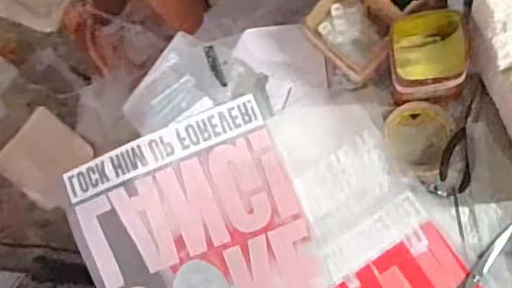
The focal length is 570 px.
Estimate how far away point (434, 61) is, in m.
0.685
